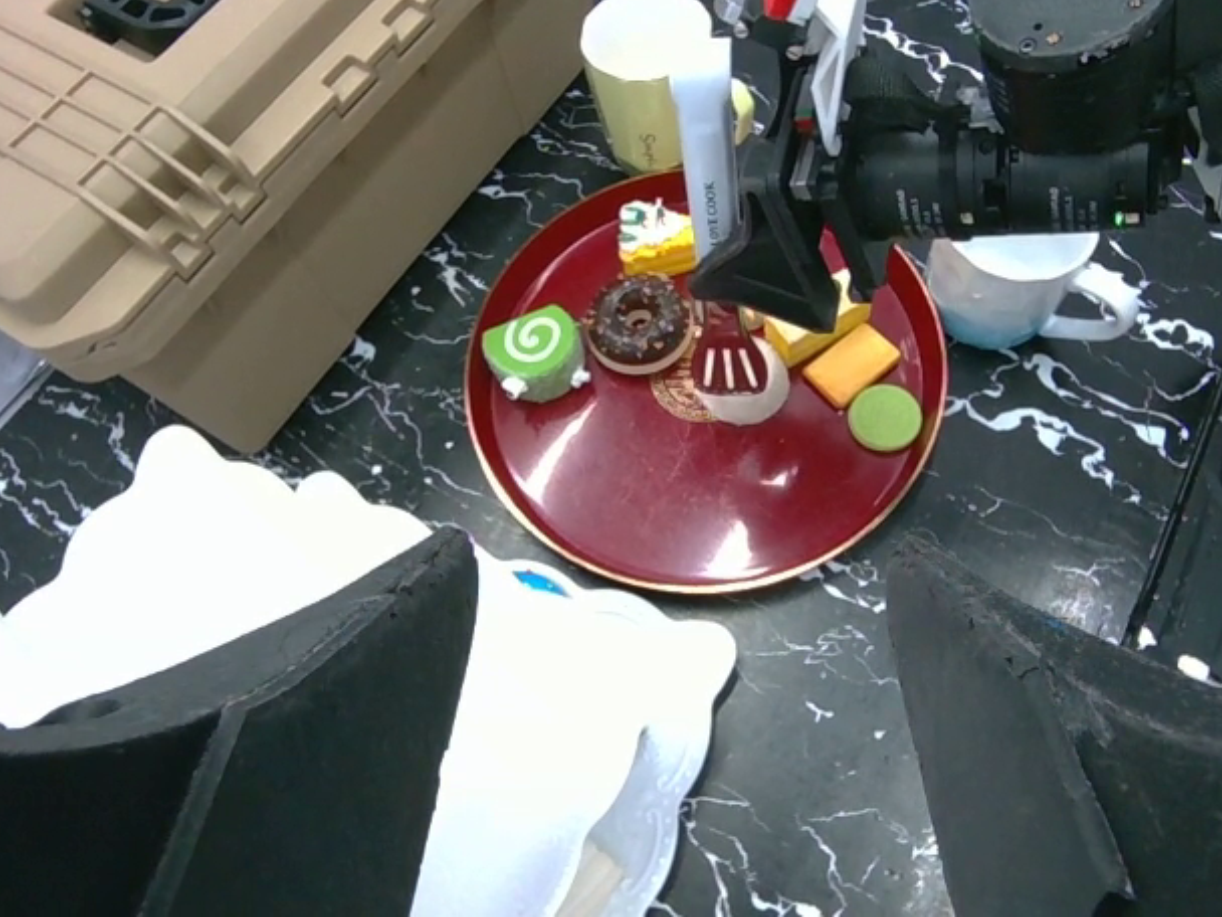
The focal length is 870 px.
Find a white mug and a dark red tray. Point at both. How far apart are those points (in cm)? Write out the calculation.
White mug: pixel (999, 278), depth ~ 48.8 cm
Dark red tray: pixel (692, 505), depth ~ 53.2 cm
Difference across the image ~ 21.7 cm
Depth difference = 53.2 - 48.8 = 4.4 cm
Total distance = sqrt(difference across the image**2 + depth difference**2) = sqrt(21.7**2 + 4.4**2) = 22.1 cm
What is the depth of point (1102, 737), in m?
0.072
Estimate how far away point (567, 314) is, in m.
0.553
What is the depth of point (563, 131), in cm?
66.5
